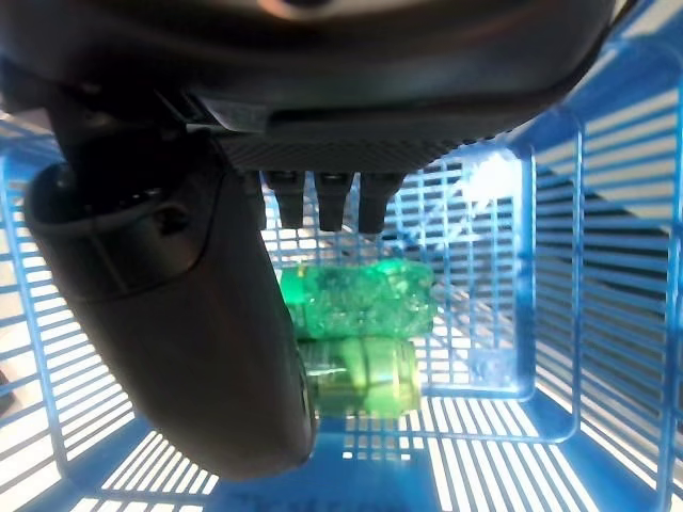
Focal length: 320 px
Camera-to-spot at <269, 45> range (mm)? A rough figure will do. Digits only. 41
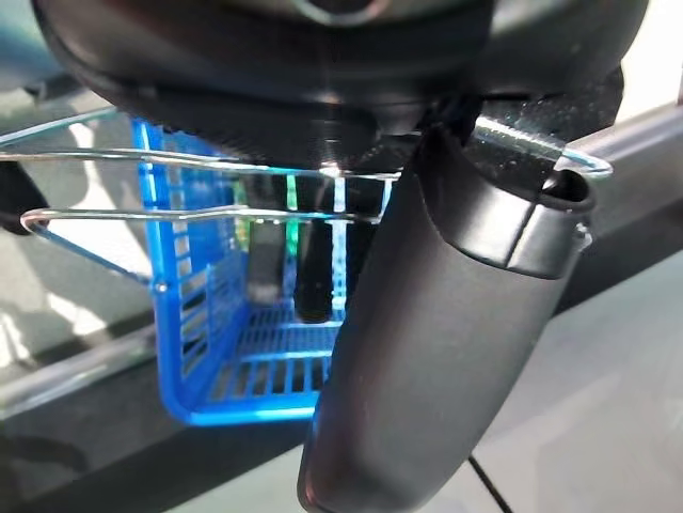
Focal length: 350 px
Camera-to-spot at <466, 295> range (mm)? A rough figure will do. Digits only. 65
